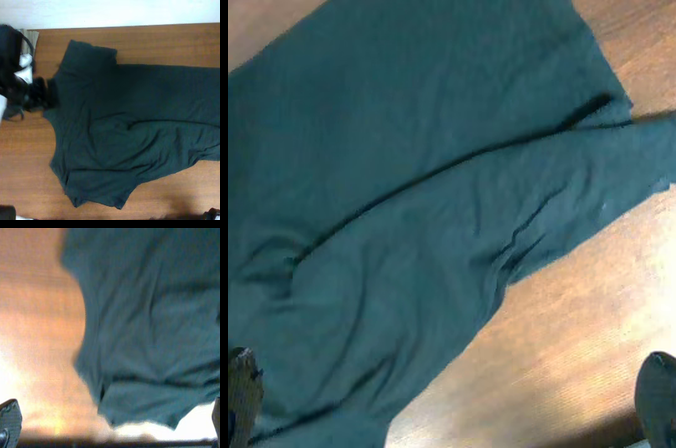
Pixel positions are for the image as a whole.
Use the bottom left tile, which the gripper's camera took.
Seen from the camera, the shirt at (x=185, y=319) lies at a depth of three hundred sixty-nine millimetres.
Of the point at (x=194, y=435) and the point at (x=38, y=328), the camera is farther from the point at (x=194, y=435).
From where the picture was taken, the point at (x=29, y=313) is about three hundred forty-one millimetres away.
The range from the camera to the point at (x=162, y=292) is three hundred fifty-four millimetres.
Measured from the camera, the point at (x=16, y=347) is three hundred fifty-four millimetres away.
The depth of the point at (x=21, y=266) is three hundred twenty-two millimetres.
